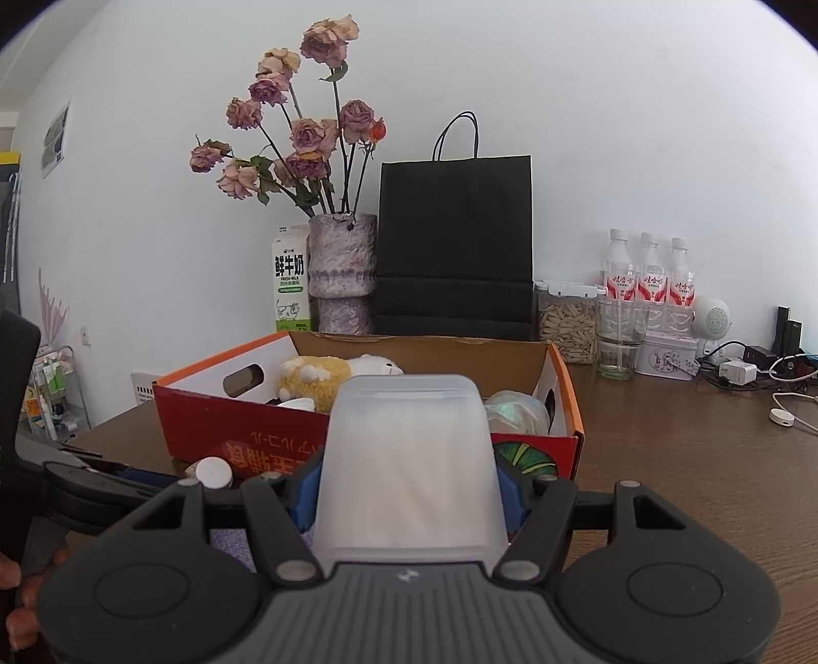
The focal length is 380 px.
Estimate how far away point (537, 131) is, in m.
0.572
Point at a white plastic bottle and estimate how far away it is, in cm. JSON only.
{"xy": [617, 266], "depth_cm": 56.1}
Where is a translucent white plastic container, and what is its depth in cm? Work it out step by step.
Pixel: (410, 490)
Opposite edges: (321, 475), (496, 474)
Size in pixels = √((496 − 321)² + (475 − 474)²) = 175 px
True size ≈ 4.8 cm
Depth = focal length × true size / size in pixels = 380 × 4.8 / 175 = 10.4 cm
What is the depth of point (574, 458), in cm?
19.2
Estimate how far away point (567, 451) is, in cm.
18.9
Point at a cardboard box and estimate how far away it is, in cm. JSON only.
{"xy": [259, 436], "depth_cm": 24.5}
